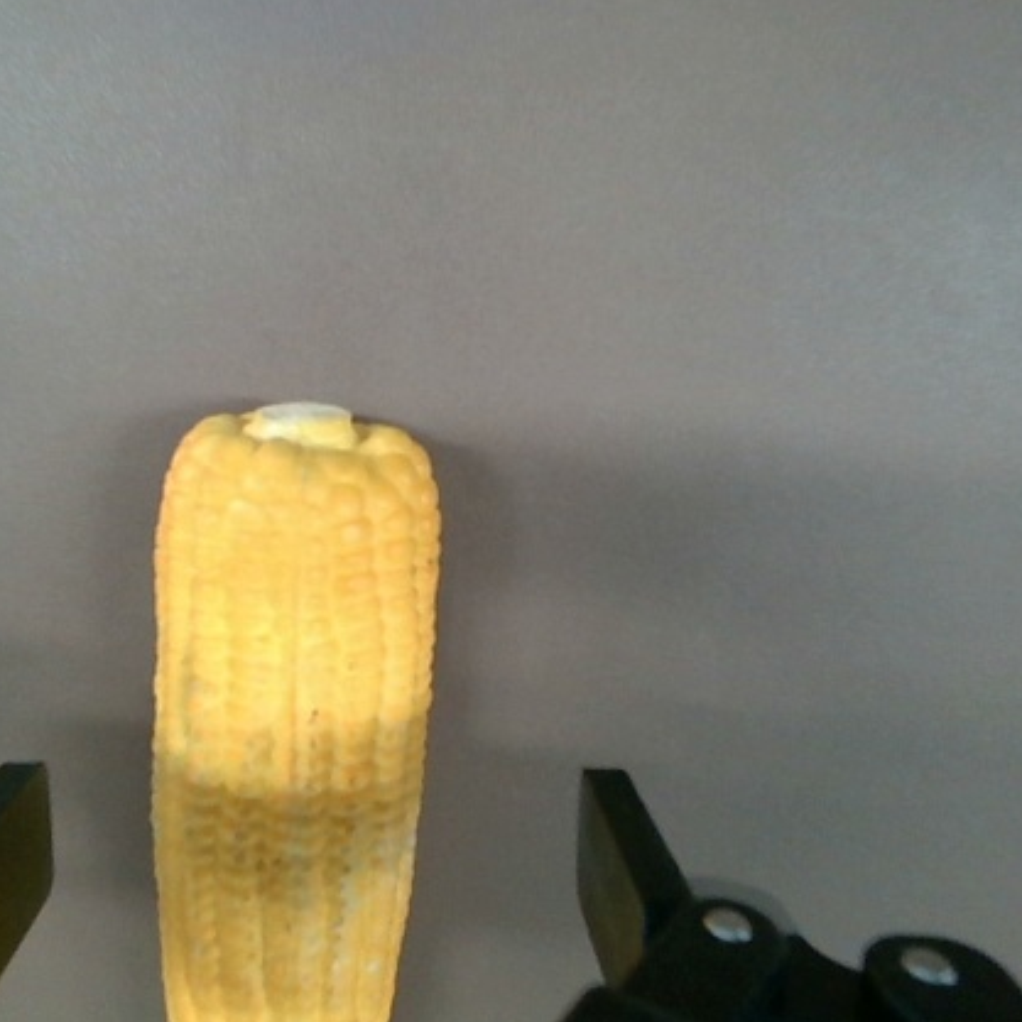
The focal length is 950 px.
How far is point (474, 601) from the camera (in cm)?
20.1
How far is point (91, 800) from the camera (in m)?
0.20
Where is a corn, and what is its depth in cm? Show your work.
Position in the image: (300, 508)
Endpoints: (158, 717), (425, 720)
Size in the image = √((425 − 158)² + (720 − 717)²) = 267 px
Real size ≈ 4.8 cm
Depth = focal length × real size / size in the image = 950 × 4.8 / 267 = 17.1 cm
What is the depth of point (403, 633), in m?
0.16
